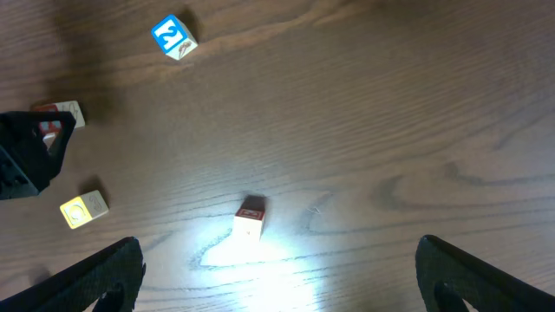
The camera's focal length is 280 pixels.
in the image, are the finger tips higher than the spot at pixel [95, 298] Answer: Yes.
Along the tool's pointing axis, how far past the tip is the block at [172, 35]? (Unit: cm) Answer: 23.3 cm forward.
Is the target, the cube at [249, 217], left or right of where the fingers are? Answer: Left, that's it.
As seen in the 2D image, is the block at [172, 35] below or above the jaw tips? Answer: In the 2D image, the block at [172, 35] is above the jaw tips.
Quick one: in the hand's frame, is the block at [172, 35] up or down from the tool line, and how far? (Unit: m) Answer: Go 0.064 m up.
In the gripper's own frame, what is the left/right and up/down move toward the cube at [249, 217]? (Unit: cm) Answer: It's 2.8 cm left and 11.4 cm down in the gripper's frame.
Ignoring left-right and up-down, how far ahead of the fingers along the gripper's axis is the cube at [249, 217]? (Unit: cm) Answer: 17.3 cm ahead.
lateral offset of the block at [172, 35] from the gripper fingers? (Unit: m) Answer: Looks like 0.105 m left.
